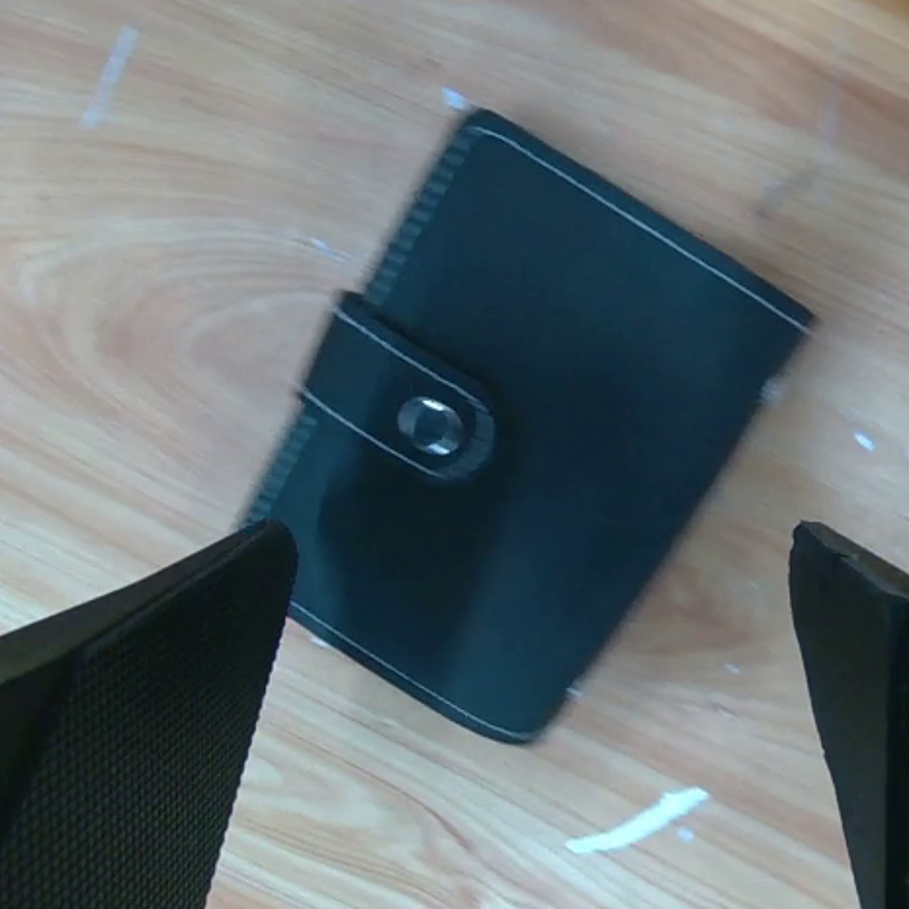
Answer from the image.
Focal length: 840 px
the black cover @ x=550, y=313, width
Roughly 77 mm.

For this image, determine the depth of the black cover @ x=550, y=313.
Roughly 155 mm.

